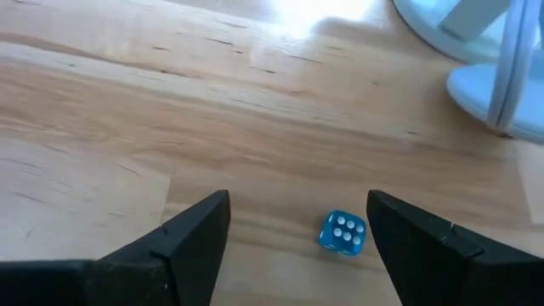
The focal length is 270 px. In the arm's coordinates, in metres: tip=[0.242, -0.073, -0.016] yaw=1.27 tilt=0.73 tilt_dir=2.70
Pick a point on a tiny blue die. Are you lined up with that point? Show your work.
Tiny blue die: pixel (342, 232)
Where the gripper would land if lowered straight down: (300, 201)
Error right in the picture ≈ 0.016 m
Error up in the picture ≈ -0.013 m
Picture right, in the arm's axes = (cos(yaw), sin(yaw)) = (cos(1.27), sin(1.27)) = (0.296, 0.955)
Picture up, in the arm's axes = (-sin(yaw), cos(yaw)) = (-0.955, 0.296)
Move = error right × picture right + error up × picture up = 0.016 × (0.296, 0.955) + (-0.013) × (-0.955, 0.296) = (0.017, 0.011) m
Goal = tip + move = (0.242, -0.073) + (0.017, 0.011) = (0.259, -0.062) m
Length of the move = √(0.017² + 0.011²) = 0.02025 m
Lined up (within 0.02 m)? 0.02025 ≥ 0.02, so no
